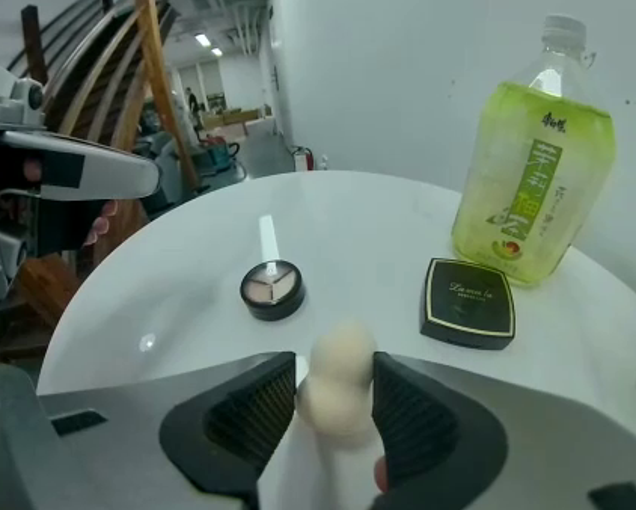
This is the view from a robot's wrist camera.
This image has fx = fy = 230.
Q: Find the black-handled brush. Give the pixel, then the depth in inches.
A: Can't see any black-handled brush
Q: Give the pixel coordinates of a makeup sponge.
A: x=338, y=380
